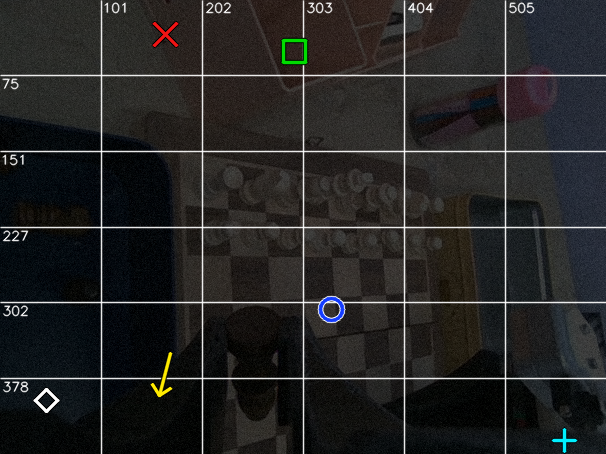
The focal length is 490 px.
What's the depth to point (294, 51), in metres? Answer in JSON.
{"answer_m": 0.356}
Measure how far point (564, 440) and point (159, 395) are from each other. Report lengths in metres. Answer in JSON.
{"answer_m": 0.068}
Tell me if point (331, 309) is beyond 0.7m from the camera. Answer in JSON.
{"answer": false}
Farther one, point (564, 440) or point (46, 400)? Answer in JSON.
{"answer": "point (46, 400)"}
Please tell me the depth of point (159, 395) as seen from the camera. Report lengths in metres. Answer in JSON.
{"answer_m": 0.083}
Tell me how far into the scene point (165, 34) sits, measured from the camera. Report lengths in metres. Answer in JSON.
{"answer_m": 0.314}
